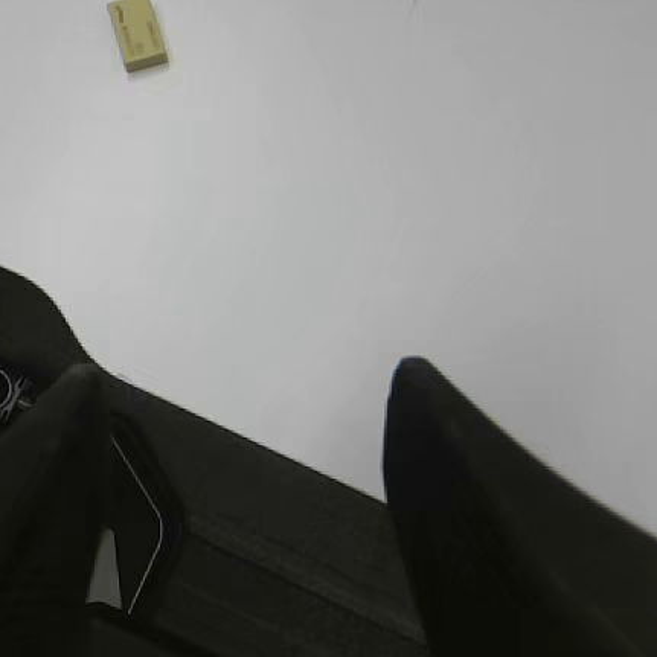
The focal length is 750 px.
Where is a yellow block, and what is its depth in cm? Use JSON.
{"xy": [136, 32], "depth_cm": 36.1}
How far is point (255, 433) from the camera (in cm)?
34.4
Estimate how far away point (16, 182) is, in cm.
36.0
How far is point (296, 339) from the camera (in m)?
0.352
